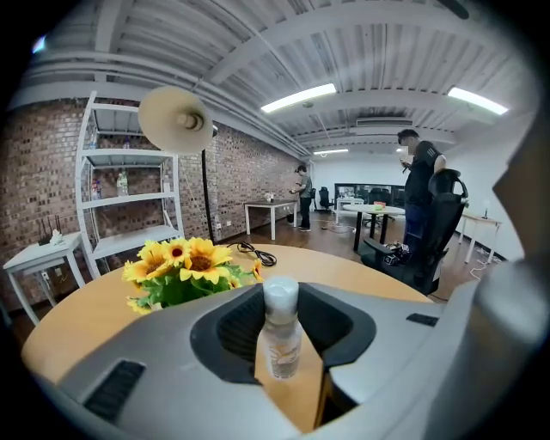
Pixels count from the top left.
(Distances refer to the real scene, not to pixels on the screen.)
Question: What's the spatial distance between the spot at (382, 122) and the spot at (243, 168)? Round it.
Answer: 3.6 metres

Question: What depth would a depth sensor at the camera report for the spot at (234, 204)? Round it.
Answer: 2.6 metres

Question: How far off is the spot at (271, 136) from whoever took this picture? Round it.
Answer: 3.5 metres

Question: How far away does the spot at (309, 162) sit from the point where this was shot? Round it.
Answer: 5.2 metres

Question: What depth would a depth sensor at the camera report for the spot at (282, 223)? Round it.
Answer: 3.9 metres

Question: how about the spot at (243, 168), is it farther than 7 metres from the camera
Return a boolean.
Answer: false

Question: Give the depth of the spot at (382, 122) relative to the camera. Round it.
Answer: 2.2 metres

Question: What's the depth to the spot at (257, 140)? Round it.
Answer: 3.0 metres

